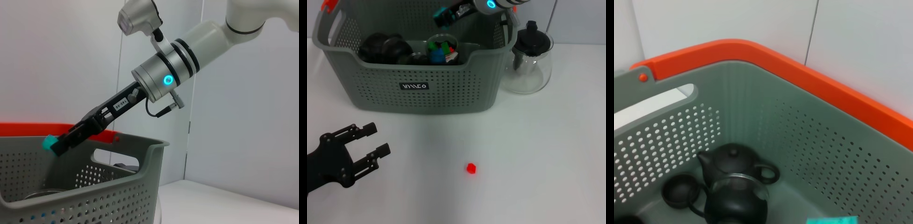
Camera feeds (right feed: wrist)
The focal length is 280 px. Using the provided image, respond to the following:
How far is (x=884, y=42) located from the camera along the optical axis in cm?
25.7

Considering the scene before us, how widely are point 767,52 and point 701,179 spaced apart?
20.8cm

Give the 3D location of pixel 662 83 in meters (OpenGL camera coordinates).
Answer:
(-0.112, 0.032, -0.308)

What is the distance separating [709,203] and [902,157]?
21.5 centimetres

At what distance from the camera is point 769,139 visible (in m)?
0.40

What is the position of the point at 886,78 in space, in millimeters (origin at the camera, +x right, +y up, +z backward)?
(113, 33, -269)

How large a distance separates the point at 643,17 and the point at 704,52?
315 mm

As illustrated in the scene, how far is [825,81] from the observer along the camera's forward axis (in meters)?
0.29

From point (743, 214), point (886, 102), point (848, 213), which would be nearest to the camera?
point (886, 102)

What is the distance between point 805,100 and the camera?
0.32 metres

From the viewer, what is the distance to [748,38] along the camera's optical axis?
37.7cm

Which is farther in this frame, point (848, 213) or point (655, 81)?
point (848, 213)

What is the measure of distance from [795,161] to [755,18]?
194 mm

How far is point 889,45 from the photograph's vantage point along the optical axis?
0.836 feet

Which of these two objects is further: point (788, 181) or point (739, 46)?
point (788, 181)

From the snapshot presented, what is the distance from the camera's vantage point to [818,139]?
334 millimetres

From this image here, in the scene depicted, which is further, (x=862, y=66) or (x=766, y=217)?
(x=766, y=217)

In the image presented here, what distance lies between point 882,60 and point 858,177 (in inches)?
5.23

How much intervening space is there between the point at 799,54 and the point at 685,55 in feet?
0.43

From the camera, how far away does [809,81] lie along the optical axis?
30.7 cm

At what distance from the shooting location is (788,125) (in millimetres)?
358

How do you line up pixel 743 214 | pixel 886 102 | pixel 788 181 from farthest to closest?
pixel 788 181 > pixel 743 214 > pixel 886 102

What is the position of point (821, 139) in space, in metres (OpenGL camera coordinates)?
(0.065, -0.030, -0.330)
